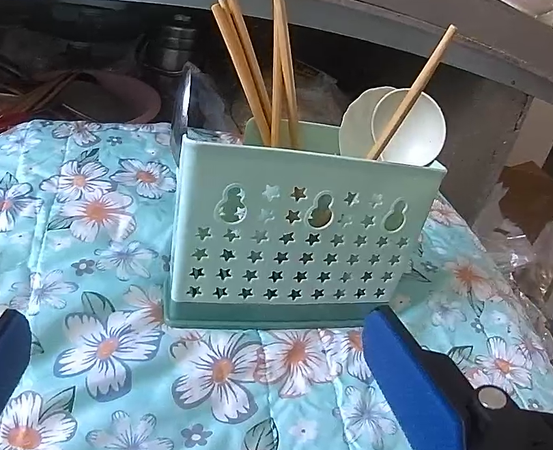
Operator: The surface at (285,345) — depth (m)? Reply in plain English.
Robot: The image puts the surface at (285,345) at a depth of 0.302 meters.
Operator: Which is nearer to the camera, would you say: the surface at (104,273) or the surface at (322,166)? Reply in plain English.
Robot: When the surface at (104,273) and the surface at (322,166) are compared by distance to the camera, the closer is the surface at (322,166).
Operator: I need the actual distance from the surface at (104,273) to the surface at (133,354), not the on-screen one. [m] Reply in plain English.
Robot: Measured point to point, the surface at (104,273) and the surface at (133,354) are 0.077 meters apart.
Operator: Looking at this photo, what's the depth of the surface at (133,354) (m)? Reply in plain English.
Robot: From the lens, the surface at (133,354) is about 0.261 meters away.
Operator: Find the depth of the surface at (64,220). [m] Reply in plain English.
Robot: In this image, the depth of the surface at (64,220) is roughly 0.330 meters.
